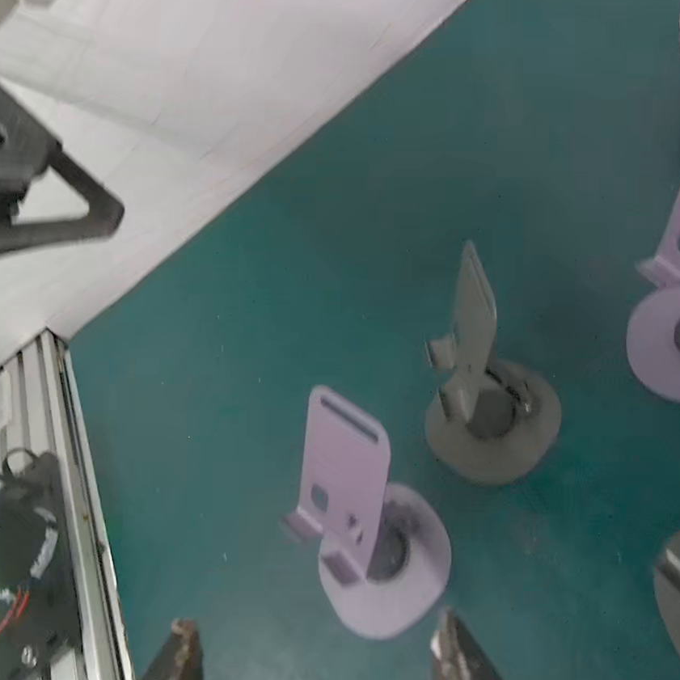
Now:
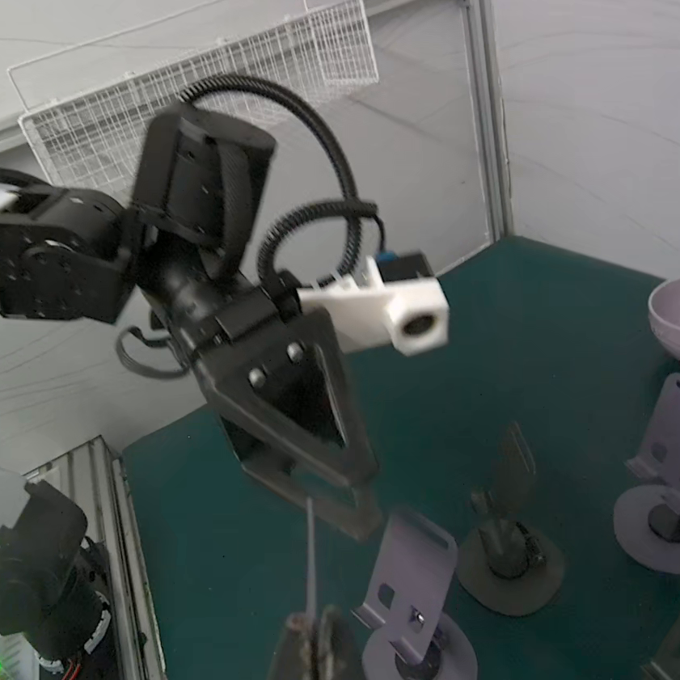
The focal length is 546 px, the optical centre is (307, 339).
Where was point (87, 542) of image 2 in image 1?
[26, 456]
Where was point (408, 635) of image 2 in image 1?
[348, 545]
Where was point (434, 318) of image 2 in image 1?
moved
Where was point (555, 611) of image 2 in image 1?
[548, 473]
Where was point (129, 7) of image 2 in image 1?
out of view
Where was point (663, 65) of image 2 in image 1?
out of view
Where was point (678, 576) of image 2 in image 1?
out of view
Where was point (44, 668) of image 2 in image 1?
out of view
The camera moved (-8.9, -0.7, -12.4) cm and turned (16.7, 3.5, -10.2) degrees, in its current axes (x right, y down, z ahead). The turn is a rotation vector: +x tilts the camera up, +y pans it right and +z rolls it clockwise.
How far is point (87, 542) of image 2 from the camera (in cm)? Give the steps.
Same point in image 1: (26, 456)
Lens distortion: small, but non-square pixels can throw off triangulation
Depth ≈ 57.8 cm
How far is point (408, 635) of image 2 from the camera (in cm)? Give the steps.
Same point in image 1: (348, 545)
Lens distortion: small, but non-square pixels can throw off triangulation
Depth ≈ 36.7 cm
